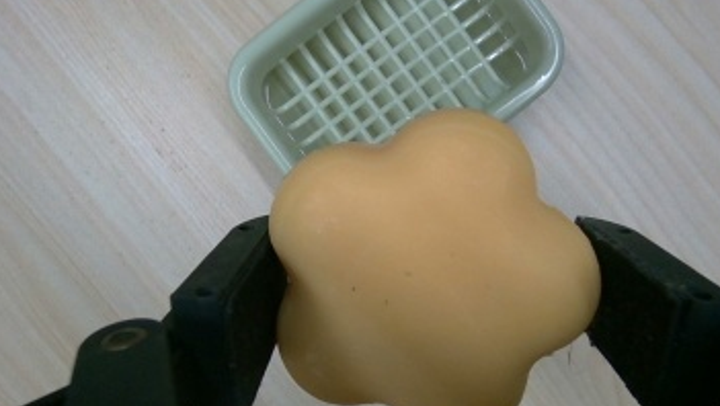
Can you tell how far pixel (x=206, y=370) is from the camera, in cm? ~6.7cm
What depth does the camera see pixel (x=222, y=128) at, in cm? ~21.3cm
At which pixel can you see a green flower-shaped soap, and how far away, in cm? no green flower-shaped soap in this image
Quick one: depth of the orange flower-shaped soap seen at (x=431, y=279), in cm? ~6.7cm
